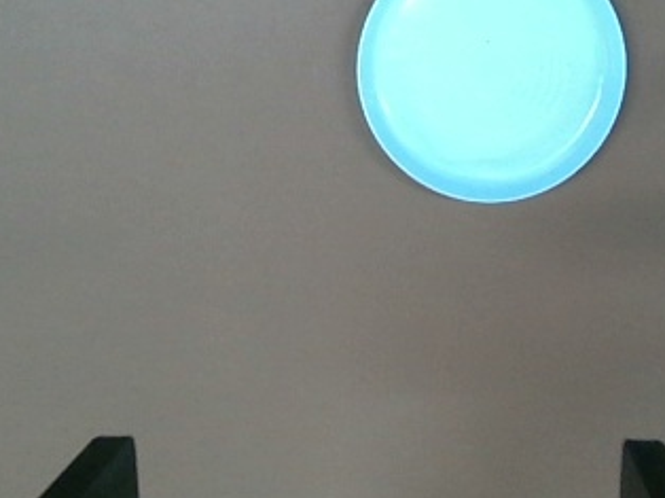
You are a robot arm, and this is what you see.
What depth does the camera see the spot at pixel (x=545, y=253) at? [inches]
23.6 in.
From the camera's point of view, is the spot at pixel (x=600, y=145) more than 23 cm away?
Yes.
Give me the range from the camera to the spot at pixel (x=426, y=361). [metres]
0.641 m.
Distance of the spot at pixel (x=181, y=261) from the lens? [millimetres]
650 mm.
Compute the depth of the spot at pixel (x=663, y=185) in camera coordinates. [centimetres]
57.1 cm.
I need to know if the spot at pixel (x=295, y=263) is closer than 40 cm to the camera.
No.
